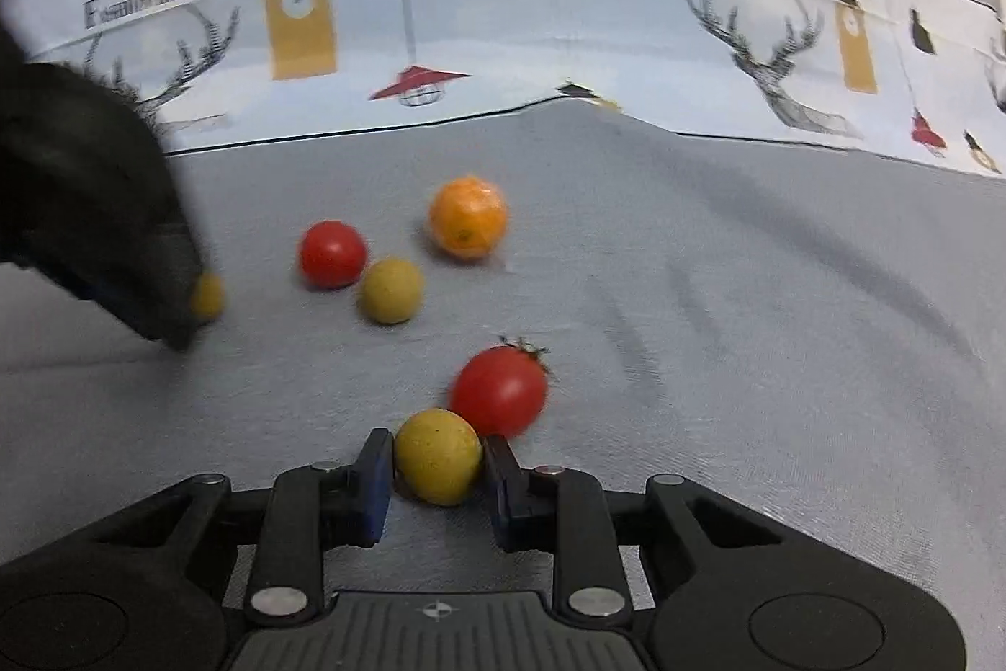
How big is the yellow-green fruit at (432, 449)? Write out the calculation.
Real size ≈ 2.4 cm
Opposite edges: (405, 422), (470, 487)
Size in the image = √((470 − 405)² + (487 − 422)²) = 92 px
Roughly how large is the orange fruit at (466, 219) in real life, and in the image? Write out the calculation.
Real size ≈ 3.7 cm
Opposite edges: (450, 253), (486, 181)
Size in the image = √((486 − 450)² + (253 − 181)²) = 80 px
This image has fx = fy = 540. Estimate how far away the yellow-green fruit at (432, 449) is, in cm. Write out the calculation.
Distance = focal length × real size / size in the image = 540 × 2.4 / 92 = 14.1 cm
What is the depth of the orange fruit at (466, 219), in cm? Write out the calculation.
Distance = focal length × real size / size in the image = 540 × 3.7 / 80 = 25.0 cm
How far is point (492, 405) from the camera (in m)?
0.16
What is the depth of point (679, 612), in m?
0.05
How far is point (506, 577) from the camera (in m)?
0.13
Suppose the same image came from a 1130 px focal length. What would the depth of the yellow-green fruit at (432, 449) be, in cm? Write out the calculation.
Distance = focal length × real size / size in the image = 1130 × 2.4 / 92 = 29.5 cm
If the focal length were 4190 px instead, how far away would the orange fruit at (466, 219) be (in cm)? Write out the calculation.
Distance = focal length × real size / size in the image = 4190 × 3.7 / 80 = 193.8 cm
